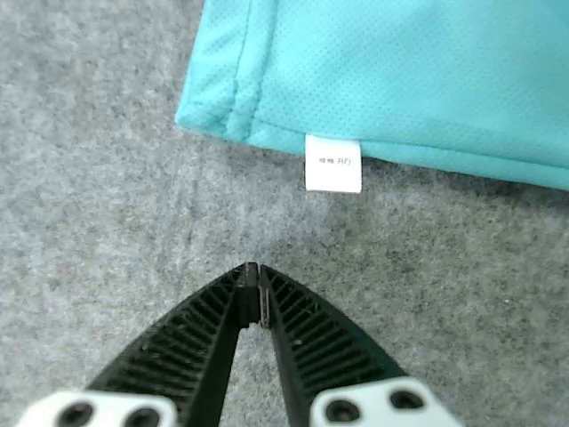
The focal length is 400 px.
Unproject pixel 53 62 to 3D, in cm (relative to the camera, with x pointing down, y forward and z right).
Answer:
(-4.8, 13.4, -7.3)

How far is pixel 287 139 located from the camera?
0.11 meters

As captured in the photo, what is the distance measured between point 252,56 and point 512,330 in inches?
4.59

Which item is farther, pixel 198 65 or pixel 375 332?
pixel 375 332

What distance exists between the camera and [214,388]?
0.09 m

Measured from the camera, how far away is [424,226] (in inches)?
5.06

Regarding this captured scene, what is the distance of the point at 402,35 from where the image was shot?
113 mm

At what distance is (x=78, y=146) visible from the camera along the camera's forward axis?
0.14 metres

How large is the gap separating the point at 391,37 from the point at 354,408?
0.09 metres

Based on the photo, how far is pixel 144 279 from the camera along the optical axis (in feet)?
0.46

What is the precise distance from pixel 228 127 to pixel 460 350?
10.2 centimetres

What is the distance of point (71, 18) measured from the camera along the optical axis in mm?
132

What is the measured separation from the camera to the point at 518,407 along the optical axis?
13.2 cm

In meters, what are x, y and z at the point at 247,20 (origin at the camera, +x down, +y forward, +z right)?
(-0.053, 0.113, -0.007)

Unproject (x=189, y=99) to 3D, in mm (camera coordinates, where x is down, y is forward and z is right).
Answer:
(-30, 111, -23)

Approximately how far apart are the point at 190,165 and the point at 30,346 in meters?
0.09

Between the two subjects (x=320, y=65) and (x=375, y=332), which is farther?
(x=375, y=332)

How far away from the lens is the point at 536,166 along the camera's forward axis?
0.12 meters

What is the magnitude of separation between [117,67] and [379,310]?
0.384 ft

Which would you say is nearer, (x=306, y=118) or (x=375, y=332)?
(x=306, y=118)

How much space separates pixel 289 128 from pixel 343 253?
4.6cm
